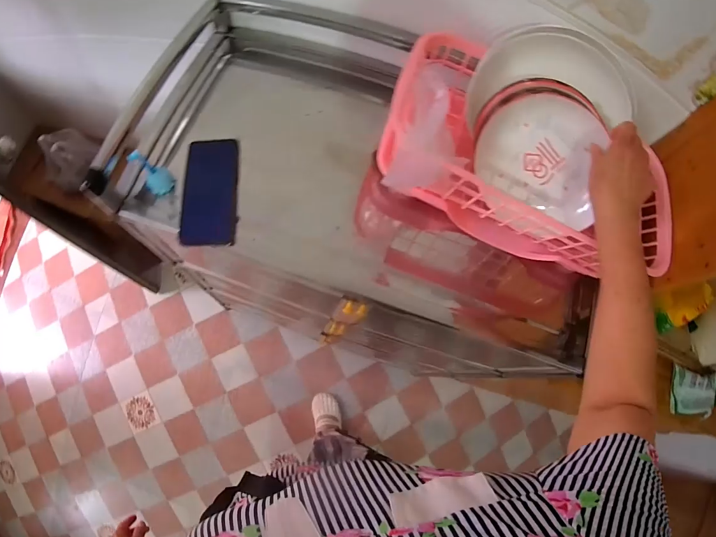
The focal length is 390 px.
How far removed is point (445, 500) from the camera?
10.20 inches

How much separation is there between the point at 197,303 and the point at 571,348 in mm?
1259

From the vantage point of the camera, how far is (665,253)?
1.416ft

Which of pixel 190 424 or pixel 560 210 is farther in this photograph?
pixel 190 424

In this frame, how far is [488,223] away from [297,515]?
428mm

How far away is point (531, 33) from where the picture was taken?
1.336 ft

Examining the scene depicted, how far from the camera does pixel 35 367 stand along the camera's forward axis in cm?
119.0

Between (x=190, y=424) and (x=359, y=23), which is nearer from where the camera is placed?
(x=359, y=23)

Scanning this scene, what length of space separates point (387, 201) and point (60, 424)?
5.099 feet

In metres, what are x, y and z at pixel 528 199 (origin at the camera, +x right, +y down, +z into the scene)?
(0.248, -0.102, 0.524)

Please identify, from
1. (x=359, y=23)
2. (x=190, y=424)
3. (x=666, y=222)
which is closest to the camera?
(x=666, y=222)

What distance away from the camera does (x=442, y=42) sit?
475 millimetres

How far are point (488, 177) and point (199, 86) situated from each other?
485 millimetres

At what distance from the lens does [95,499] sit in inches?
43.23

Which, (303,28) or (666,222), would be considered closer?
(666,222)

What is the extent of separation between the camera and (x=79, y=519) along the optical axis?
1.047 meters

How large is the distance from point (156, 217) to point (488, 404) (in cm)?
141.8

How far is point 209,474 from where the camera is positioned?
124.0cm

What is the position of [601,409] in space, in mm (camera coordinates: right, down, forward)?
(255, 138, 327)

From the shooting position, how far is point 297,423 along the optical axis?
1.361 metres

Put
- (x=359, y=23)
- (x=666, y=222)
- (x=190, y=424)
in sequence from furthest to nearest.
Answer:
1. (x=190, y=424)
2. (x=359, y=23)
3. (x=666, y=222)

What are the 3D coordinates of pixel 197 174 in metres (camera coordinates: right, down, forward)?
(-0.221, -0.134, 0.504)

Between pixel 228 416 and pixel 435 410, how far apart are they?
78.9 cm
